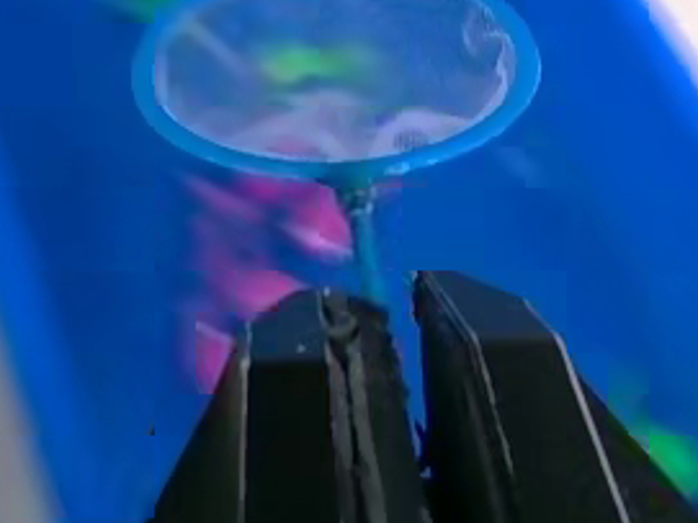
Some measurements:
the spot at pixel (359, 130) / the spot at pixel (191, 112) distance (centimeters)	3.4
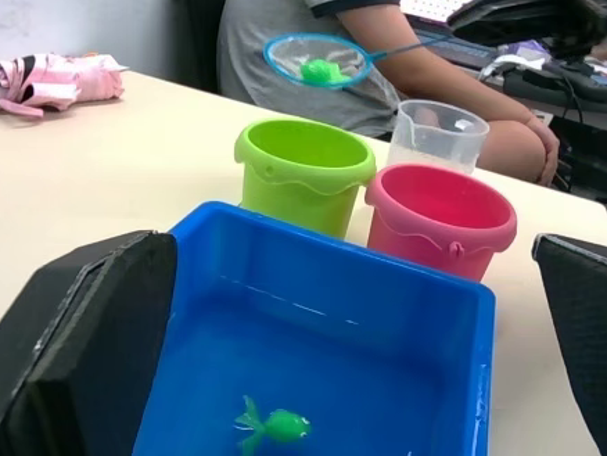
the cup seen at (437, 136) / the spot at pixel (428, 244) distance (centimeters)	18.7
